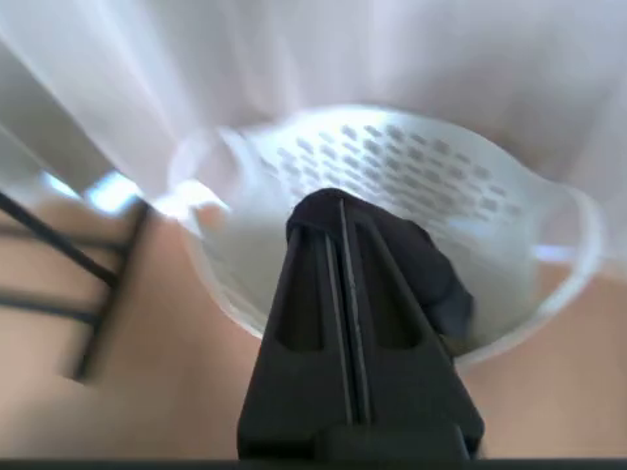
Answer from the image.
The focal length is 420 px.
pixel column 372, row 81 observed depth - 571 mm
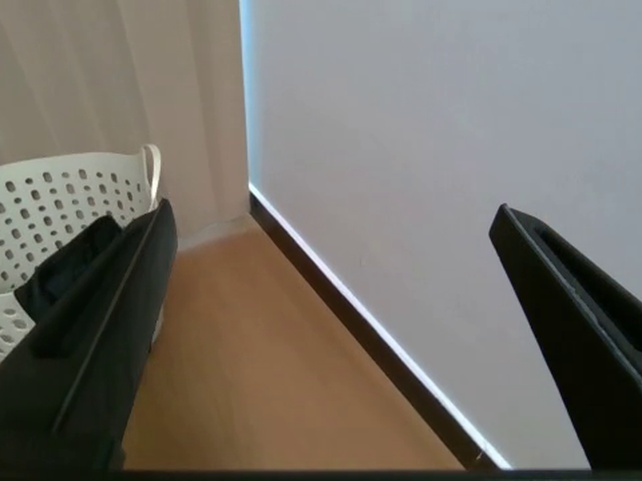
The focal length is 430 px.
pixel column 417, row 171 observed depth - 606 mm
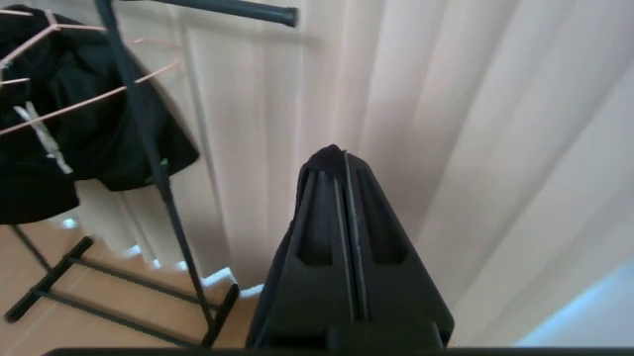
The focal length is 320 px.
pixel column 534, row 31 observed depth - 477 mm
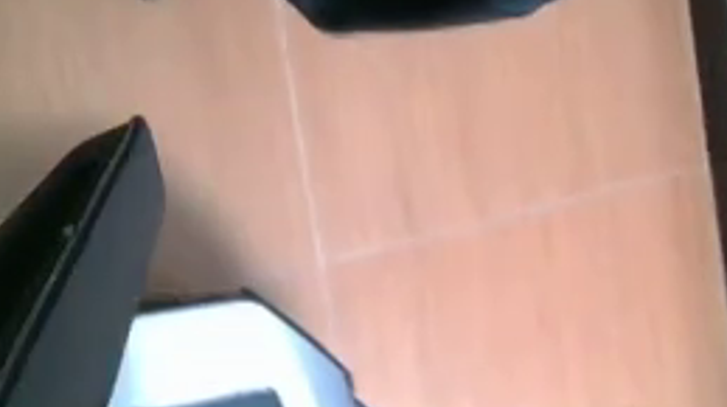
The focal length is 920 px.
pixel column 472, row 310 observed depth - 1442 mm
